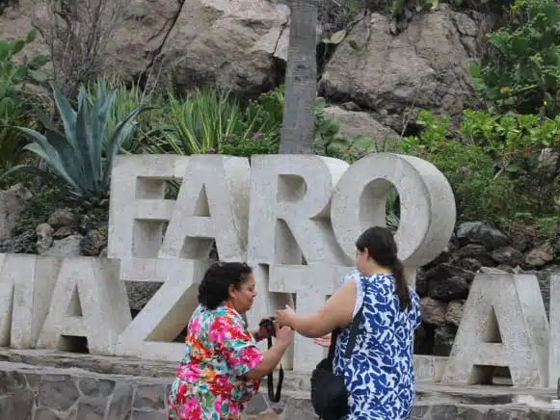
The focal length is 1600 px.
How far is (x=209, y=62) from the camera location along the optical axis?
23.0 meters

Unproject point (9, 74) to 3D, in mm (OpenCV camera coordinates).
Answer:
(-3373, -1685, 20004)

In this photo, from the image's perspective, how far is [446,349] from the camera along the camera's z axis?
14.0 meters

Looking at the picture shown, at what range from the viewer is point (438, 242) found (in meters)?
11.6

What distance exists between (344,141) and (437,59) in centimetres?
360

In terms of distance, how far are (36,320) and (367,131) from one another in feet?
26.9

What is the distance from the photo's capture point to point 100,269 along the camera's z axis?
44.6 feet

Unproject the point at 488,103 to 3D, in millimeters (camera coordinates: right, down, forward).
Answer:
(2679, -1369, 20631)

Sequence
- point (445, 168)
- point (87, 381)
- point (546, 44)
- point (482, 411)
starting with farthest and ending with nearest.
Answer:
point (546, 44) → point (445, 168) → point (87, 381) → point (482, 411)

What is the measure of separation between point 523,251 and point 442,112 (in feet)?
24.6

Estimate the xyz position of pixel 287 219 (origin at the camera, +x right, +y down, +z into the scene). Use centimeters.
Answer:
(6, 7, 1251)

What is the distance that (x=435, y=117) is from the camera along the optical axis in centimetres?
1969

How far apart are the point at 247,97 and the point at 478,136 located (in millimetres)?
5436

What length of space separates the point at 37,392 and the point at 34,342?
166 centimetres

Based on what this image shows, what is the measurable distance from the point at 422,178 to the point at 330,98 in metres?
10.7

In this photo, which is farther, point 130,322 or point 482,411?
point 130,322

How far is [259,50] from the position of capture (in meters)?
22.9

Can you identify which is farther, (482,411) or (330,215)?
(330,215)

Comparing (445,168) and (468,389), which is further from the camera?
(445,168)

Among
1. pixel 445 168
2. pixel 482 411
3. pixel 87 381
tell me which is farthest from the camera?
pixel 445 168

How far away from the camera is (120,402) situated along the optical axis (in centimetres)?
1172

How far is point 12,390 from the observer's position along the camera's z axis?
40.9 ft

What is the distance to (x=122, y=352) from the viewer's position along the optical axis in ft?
43.7
